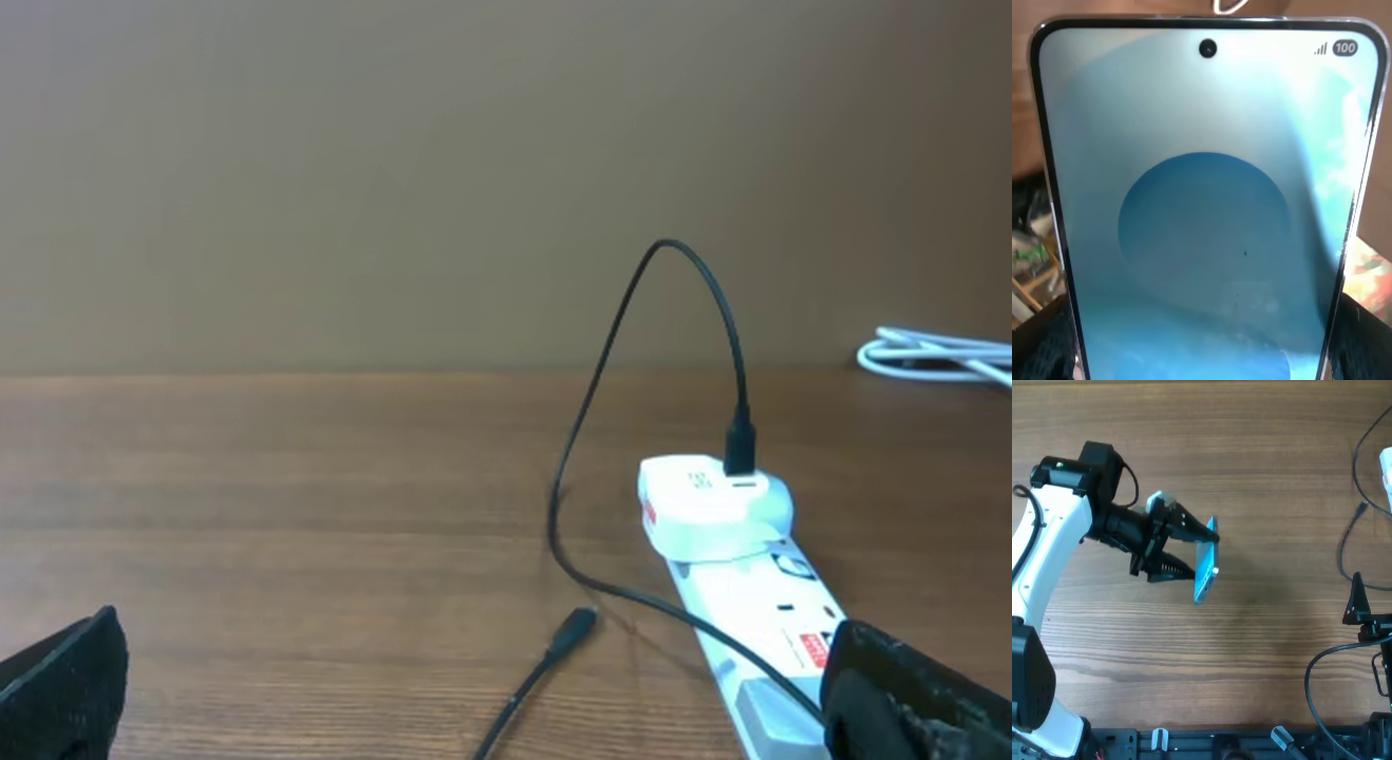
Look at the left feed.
the socket at (765,646) L/R: right
TCP to the socket at (765,646) along tool axis: 16.0 centimeters
